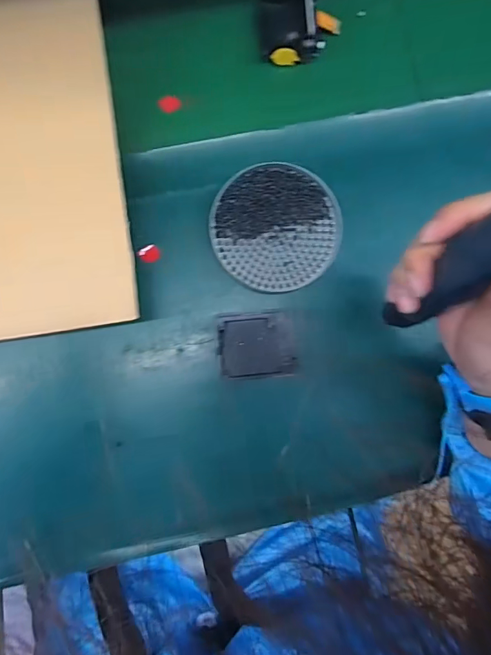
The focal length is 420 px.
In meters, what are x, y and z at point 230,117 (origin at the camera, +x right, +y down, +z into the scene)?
(-0.016, -0.211, 0.425)

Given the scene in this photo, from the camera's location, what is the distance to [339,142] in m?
0.40

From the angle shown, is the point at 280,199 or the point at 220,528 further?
the point at 220,528

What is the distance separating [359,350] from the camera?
1.432ft

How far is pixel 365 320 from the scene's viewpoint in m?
0.43

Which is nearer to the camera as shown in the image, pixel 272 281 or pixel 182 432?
pixel 272 281

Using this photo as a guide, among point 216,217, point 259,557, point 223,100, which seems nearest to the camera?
point 216,217

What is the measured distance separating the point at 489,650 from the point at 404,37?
56.0 cm

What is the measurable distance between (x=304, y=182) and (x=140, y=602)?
44.8 cm

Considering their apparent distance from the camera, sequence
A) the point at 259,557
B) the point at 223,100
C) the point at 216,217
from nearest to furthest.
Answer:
the point at 216,217 → the point at 223,100 → the point at 259,557

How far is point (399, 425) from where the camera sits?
42.1cm

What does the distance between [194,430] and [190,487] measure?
0.06 meters

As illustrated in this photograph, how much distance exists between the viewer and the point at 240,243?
38.3 centimetres

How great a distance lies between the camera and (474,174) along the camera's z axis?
405mm

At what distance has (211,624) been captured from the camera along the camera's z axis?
0.42m

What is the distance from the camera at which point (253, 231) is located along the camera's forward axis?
382 mm

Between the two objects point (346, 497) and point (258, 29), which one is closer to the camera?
point (258, 29)

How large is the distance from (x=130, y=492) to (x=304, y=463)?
0.19 m

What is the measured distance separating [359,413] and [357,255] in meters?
0.16

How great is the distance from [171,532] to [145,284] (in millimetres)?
276

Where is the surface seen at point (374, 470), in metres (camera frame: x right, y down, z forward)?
(0.133, 0.148, 0.437)

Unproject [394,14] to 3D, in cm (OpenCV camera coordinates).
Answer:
(14.8, -31.2, 42.2)

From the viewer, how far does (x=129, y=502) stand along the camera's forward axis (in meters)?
0.46
